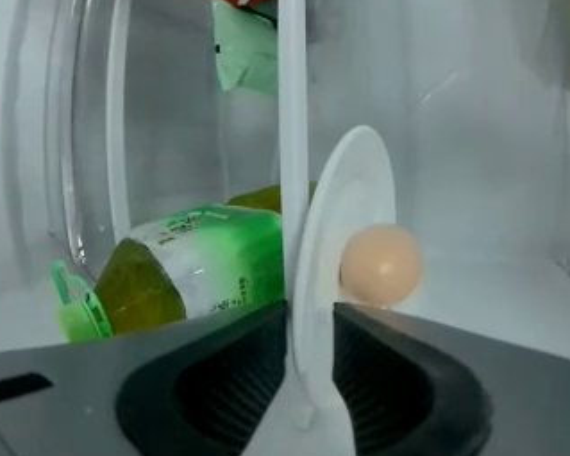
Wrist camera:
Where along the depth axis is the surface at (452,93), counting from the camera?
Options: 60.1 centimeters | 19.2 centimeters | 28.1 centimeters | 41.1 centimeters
28.1 centimeters
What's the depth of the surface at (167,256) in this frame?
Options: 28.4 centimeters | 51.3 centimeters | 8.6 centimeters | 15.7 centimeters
15.7 centimeters
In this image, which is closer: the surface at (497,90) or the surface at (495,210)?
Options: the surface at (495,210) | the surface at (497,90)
the surface at (497,90)
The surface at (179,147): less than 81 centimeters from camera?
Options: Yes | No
Yes
